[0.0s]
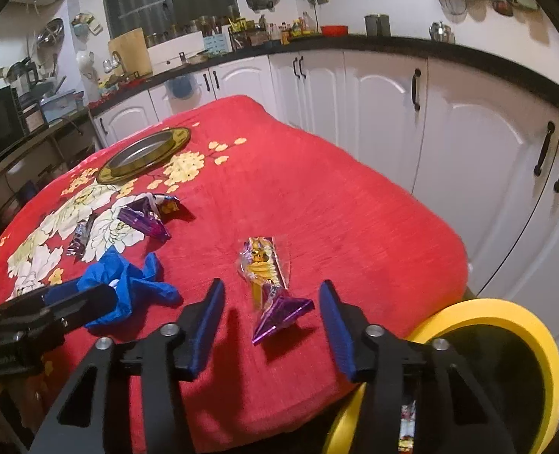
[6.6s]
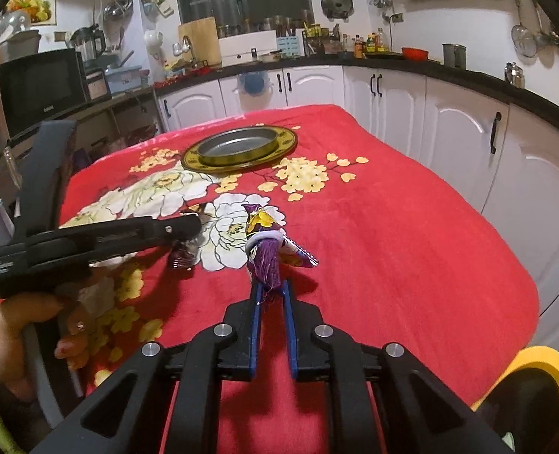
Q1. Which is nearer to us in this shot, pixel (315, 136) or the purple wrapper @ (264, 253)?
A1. The purple wrapper @ (264, 253)

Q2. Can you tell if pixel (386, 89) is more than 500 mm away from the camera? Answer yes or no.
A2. Yes

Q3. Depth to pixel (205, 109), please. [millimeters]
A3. 1343 mm

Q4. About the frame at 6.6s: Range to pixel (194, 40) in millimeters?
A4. 1353 mm

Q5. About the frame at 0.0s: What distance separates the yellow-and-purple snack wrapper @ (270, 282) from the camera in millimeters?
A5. 125 mm

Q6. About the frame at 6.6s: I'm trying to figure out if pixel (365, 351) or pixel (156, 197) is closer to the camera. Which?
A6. Pixel (365, 351)

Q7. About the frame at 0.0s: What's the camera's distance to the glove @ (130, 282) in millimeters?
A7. 127 mm

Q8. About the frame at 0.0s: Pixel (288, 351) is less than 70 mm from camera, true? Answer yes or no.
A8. No

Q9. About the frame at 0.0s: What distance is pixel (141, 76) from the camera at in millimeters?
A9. 1385 mm

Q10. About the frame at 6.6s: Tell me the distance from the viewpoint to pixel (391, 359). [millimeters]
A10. 62 mm

